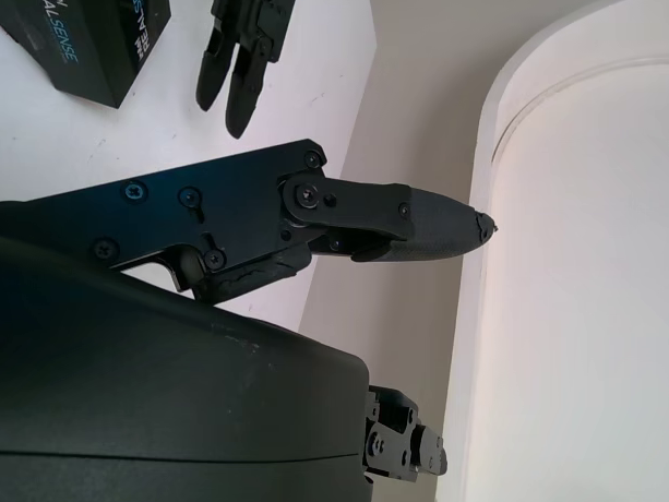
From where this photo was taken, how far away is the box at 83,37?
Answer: 24 centimetres.
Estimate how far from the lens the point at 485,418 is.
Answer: 71 centimetres.
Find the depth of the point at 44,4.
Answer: 21 centimetres.
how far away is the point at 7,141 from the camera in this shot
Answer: 25 centimetres.
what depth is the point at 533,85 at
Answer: 95 centimetres.
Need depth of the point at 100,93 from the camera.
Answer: 28 centimetres.
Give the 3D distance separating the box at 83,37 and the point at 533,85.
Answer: 96 centimetres.
